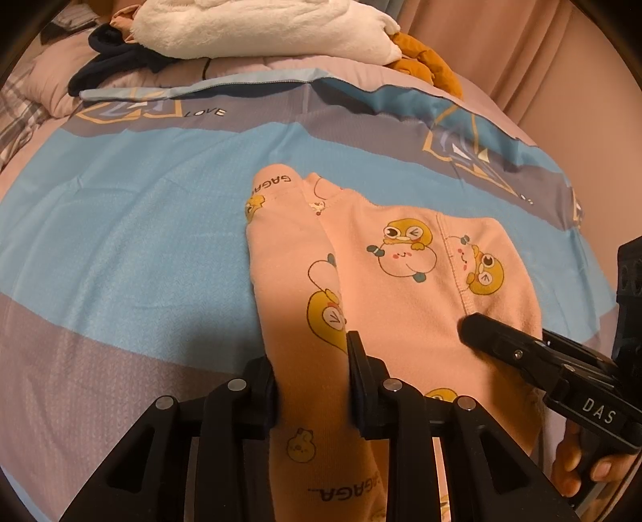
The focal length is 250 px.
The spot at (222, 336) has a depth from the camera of 124 millimetres.
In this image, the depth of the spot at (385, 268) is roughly 139 millimetres.
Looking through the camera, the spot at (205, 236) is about 153 millimetres away.
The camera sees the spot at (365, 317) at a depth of 126 millimetres.
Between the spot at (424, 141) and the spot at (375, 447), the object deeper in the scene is the spot at (424, 141).
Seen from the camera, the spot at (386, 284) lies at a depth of 135 millimetres.
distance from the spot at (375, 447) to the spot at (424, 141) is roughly 387 millimetres
